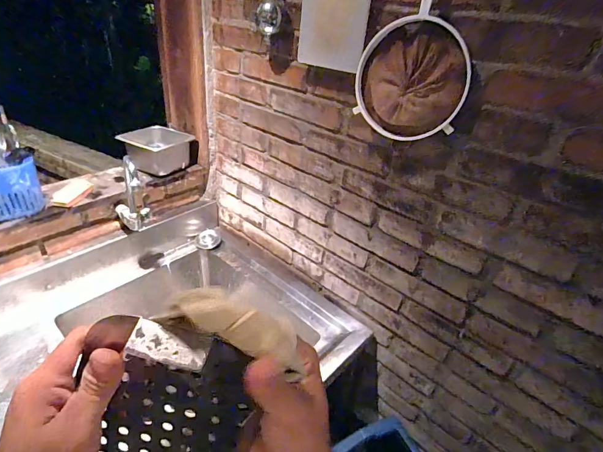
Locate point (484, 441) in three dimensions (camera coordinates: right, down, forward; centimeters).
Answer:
(39.5, 46.8, 79.0)

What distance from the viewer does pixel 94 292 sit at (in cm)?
94.1

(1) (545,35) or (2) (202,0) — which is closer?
(1) (545,35)

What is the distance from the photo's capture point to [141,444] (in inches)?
11.51

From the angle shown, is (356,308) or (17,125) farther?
(17,125)

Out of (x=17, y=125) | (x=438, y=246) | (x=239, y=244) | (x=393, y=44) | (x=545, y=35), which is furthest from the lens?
(x=17, y=125)

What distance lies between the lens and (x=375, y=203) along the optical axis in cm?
75.2

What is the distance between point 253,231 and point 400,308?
1.608 ft

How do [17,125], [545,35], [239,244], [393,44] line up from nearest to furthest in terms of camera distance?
[545,35], [393,44], [239,244], [17,125]

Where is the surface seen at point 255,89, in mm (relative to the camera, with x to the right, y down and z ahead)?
(-113, -335, 866)

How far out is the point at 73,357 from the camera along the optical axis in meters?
0.242

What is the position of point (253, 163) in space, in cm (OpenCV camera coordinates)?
(-13.4, -17.3, 97.5)

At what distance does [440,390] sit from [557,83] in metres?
0.649

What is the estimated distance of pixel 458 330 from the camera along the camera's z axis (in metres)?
0.730

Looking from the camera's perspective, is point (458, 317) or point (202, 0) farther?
point (202, 0)

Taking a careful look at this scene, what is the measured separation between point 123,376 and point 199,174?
2.892 ft

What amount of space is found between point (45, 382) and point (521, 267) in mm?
648

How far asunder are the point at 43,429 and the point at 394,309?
0.707 m

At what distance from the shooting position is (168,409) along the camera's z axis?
268 mm

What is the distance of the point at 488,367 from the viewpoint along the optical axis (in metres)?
0.715

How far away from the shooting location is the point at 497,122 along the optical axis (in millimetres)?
551

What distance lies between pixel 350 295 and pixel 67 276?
2.373 ft

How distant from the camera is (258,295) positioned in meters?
1.010
